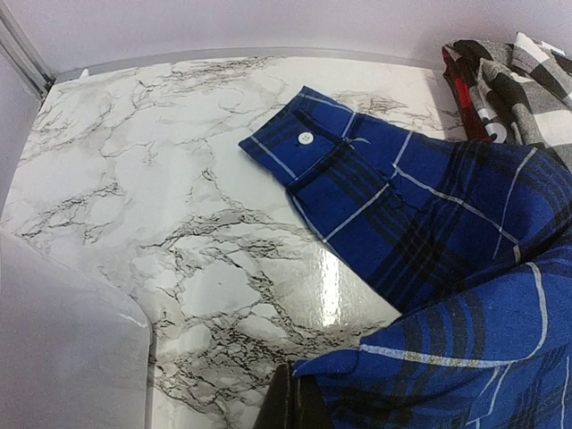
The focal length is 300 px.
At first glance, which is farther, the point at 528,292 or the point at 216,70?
the point at 216,70

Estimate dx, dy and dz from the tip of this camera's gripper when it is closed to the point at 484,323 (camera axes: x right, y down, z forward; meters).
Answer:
(0.079, -0.011, 0.009)

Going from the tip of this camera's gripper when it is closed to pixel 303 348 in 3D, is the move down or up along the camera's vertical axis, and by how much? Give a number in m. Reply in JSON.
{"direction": "down", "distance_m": 0.036}

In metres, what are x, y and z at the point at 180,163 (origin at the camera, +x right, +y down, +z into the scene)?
(-0.096, -0.050, 0.247)

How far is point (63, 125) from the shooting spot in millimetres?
264

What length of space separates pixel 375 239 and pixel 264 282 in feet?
0.29

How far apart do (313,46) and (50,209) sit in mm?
331

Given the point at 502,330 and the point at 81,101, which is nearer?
the point at 502,330

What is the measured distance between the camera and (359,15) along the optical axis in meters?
0.26

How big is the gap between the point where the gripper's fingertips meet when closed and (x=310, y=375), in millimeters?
13

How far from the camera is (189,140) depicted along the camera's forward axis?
25.5 centimetres

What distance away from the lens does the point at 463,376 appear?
0.10m

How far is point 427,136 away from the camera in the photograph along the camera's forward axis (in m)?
0.26

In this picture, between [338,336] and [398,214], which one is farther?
[398,214]

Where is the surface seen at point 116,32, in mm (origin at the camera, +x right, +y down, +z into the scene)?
(-208, -223, 269)

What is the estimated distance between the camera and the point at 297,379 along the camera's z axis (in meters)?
0.08

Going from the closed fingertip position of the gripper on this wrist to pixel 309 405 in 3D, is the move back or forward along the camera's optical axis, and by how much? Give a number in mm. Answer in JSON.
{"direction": "back", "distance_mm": 26}

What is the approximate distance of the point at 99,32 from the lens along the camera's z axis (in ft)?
0.86

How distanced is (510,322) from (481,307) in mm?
18

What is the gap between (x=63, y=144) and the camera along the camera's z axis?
0.26 m

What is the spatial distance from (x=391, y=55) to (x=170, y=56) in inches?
10.37

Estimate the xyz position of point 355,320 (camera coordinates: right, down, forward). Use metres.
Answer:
(0.046, 0.072, 0.206)

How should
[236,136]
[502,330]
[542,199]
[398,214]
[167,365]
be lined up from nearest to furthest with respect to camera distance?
[502,330] → [542,199] → [167,365] → [398,214] → [236,136]

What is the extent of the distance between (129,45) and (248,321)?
1.126 ft

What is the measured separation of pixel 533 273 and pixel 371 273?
0.12 m

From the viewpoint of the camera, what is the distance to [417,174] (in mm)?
238

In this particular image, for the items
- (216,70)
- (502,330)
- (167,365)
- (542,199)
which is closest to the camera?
(502,330)
